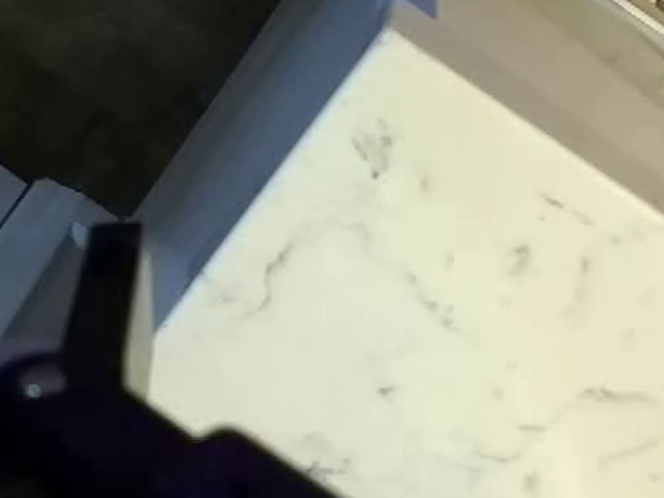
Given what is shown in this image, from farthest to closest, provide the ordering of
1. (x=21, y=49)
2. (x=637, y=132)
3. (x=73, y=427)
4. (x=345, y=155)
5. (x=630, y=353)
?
(x=21, y=49), (x=637, y=132), (x=630, y=353), (x=345, y=155), (x=73, y=427)

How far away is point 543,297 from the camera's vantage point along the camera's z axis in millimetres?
389

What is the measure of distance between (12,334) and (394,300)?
876 mm

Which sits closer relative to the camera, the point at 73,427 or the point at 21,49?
the point at 73,427

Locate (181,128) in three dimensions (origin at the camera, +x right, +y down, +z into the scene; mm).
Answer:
(-182, -146, 1407)

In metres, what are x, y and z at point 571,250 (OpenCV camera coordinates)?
(0.075, 0.000, 0.380)

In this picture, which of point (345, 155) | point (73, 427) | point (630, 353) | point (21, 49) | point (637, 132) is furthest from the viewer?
point (21, 49)

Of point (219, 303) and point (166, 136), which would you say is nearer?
point (219, 303)

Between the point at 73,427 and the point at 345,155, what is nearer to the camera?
the point at 73,427

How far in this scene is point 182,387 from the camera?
1.372 feet

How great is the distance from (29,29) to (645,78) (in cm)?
90.7

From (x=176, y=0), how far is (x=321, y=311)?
100.0cm

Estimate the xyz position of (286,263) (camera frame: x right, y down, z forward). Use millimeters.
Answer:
(-16, 4, 391)

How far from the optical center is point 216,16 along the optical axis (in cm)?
134.0

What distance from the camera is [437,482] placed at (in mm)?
427

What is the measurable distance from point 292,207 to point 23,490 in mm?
274

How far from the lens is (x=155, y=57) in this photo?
1.37m

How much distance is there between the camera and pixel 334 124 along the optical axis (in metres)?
0.37

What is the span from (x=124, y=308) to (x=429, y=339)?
27.4 cm

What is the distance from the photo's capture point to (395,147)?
36.8 centimetres

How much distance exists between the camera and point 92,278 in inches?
5.44

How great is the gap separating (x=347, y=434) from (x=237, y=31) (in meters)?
0.98

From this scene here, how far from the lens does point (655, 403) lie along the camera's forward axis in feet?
1.32
